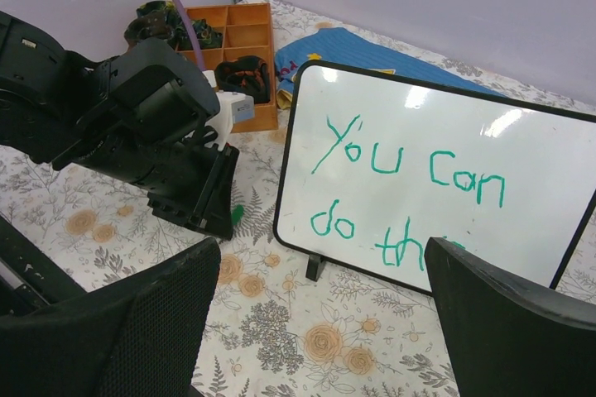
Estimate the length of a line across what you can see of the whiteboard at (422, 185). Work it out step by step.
Actual size: about 29.6 cm
Endpoints: (284, 158), (587, 219)
Apparent size = sqrt((587 - 284)^2 + (219 - 158)^2) = 309 px
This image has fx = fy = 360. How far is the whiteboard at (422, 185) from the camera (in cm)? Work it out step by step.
Distance = focal length * actual size / apparent size = 360 * 29.6 / 309 = 34.5 cm
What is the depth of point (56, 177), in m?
0.519
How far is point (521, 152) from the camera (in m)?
0.318
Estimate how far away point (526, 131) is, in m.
0.312
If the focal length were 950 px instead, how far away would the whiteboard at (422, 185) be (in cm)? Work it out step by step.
Distance = focal length * actual size / apparent size = 950 * 29.6 / 309 = 91.0 cm
